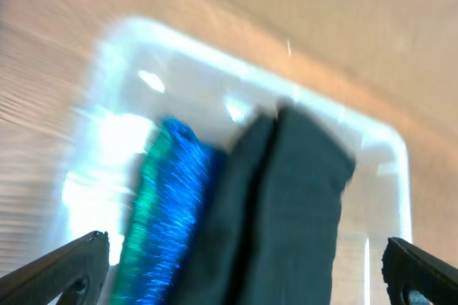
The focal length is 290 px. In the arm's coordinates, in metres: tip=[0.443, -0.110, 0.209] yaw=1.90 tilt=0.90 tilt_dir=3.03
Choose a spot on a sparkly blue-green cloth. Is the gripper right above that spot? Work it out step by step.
Sparkly blue-green cloth: at (183, 161)
Going straight down, the gripper lands at: (146, 245)
Offset right in the image ≈ 0.023 m
Offset up in the image ≈ 0.077 m
Image right, in the arm's axes = (cos(yaw), sin(yaw)) = (cos(1.90), sin(1.90)) = (-0.323, 0.946)
Image up, in the arm's axes = (-sin(yaw), cos(yaw)) = (-0.946, -0.323)
Move = offset right · image right + offset up · image up = 0.023 · (-0.323, 0.946) + 0.077 · (-0.946, -0.323) = (-0.080, -0.003) m
Goal = tip + move = (0.443, -0.110) + (-0.080, -0.003) = (0.363, -0.113) m
Distance to move = √((-0.080)² + (-0.003)²) = 0.080 m
Lined up (within 0.02 m)? 0.080 ≥ 0.02, so no
